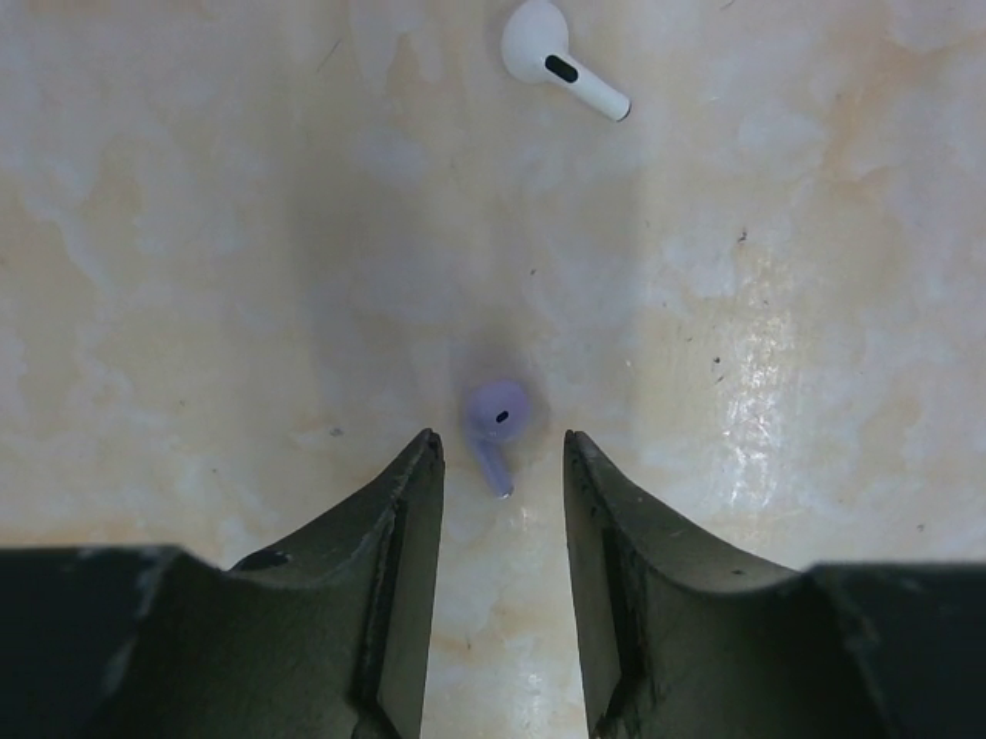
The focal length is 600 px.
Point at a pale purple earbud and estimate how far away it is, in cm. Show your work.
Position in the image: (498, 407)
Opposite edges: (482, 473), (505, 380)
Apparent size = √((505 − 482)² + (473 − 380)²) = 96 px
True size ≈ 2.7 cm
Distance from the camera = focal length × true size ÷ apparent size = 600 × 2.7 ÷ 96 = 16.9 cm
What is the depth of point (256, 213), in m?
0.148
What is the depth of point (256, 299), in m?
0.153
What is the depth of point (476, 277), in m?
0.152
